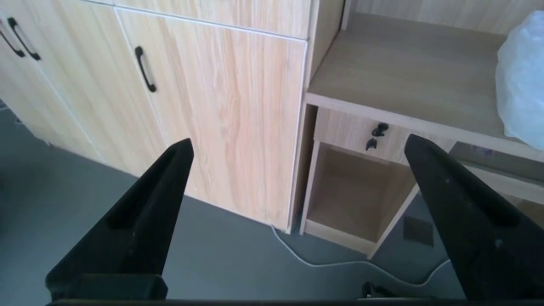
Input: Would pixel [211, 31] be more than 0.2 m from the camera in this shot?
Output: Yes.
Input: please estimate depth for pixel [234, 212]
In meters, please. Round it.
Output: 0.99 m.
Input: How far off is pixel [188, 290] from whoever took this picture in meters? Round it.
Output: 0.88 m.
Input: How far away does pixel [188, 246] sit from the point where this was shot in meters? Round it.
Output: 0.97 m.
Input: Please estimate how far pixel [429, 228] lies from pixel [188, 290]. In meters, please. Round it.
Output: 0.88 m.
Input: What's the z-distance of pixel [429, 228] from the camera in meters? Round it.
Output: 1.03 m.
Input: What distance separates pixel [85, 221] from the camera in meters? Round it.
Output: 0.98 m.
